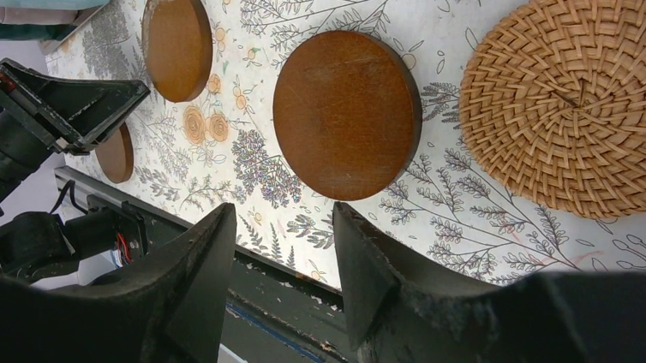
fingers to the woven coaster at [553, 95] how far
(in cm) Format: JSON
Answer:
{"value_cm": 12.7}
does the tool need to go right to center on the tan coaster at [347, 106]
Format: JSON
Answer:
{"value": true}
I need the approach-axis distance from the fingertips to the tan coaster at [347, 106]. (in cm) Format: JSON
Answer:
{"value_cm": 9.2}
